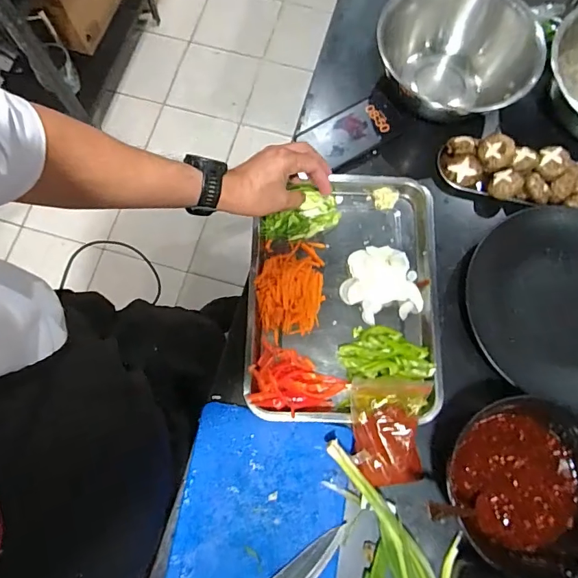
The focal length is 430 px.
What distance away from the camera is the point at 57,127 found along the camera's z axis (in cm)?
35.7

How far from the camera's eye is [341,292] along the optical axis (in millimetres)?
599

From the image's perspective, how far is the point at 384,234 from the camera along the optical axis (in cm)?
62.6

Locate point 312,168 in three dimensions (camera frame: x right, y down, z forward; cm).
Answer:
(2.9, -14.5, 51.4)

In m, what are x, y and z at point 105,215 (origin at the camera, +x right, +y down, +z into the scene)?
(-0.618, -0.248, 1.441)

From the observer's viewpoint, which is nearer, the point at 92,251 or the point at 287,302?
the point at 287,302

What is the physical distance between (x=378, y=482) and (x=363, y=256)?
291 mm

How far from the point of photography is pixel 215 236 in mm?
1474

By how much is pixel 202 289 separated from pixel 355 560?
1.01m

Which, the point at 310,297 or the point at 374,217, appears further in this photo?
the point at 374,217

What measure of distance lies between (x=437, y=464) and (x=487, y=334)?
184 mm

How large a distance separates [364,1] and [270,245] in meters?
0.46

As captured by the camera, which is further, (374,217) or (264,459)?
(374,217)

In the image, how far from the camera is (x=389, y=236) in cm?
62.5

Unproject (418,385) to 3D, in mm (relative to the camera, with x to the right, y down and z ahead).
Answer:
(158, 118, 522)

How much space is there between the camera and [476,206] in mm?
640

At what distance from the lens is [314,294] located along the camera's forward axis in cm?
57.2

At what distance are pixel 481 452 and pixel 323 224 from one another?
35.9 centimetres

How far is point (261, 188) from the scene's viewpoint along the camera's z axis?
495 millimetres

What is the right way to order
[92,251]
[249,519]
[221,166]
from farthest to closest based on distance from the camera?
[92,251] → [249,519] → [221,166]

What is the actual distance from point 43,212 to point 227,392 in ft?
3.83

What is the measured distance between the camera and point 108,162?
389 millimetres

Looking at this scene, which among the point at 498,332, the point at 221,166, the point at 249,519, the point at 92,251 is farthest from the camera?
the point at 92,251
